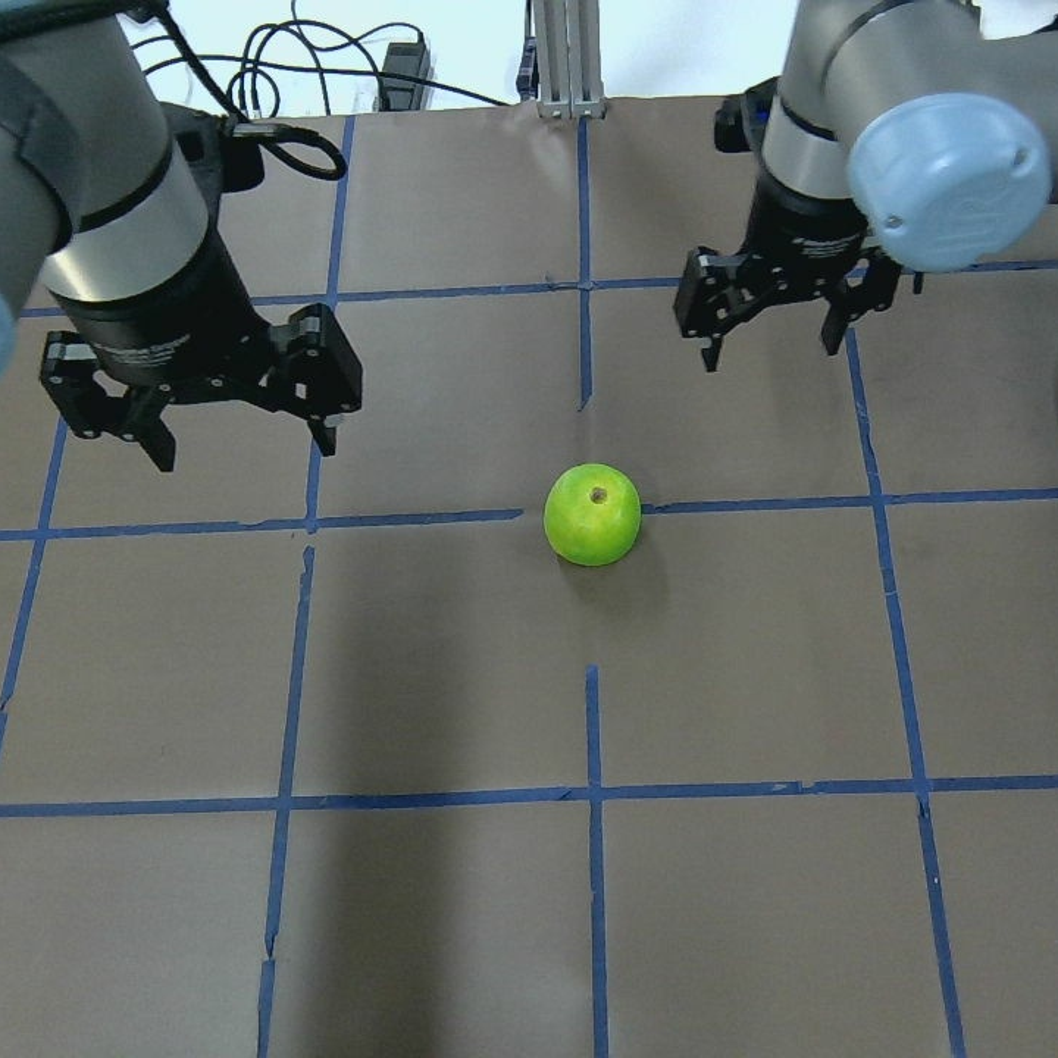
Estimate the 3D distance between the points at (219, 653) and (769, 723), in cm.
45.1
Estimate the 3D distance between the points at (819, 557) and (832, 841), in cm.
23.0
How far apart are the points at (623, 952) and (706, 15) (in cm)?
105.0
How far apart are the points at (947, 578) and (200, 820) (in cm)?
62.5
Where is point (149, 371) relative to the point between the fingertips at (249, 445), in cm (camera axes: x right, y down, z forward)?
-0.5, -2.3, -12.8
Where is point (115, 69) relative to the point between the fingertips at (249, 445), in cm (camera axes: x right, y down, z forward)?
2.6, -11.1, -23.4
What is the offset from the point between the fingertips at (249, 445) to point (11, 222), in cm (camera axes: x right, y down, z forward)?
1.7, -4.4, -28.3
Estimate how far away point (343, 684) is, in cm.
83.1
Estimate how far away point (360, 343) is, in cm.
97.4
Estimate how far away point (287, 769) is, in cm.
80.7
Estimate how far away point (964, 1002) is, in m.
0.715
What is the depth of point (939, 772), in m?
0.777
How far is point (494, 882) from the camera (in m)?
0.764
